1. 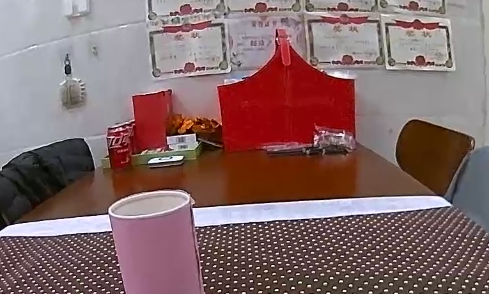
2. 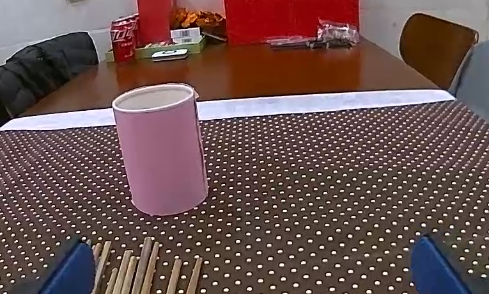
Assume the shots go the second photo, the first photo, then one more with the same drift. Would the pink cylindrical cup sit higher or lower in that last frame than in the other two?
lower
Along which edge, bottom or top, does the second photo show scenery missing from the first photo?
bottom
